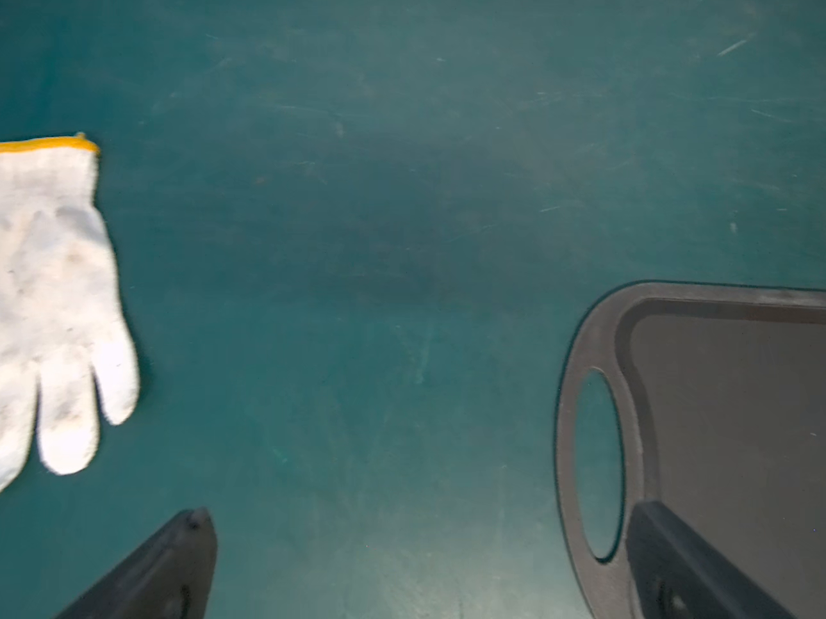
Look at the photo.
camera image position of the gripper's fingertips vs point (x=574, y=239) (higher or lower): Lower.
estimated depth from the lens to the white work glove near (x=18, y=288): 26 cm.
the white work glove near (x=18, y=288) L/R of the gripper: Left.
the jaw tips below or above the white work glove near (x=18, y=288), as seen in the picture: Below.
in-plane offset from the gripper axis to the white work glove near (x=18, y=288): Left 25 cm / down 4 cm.
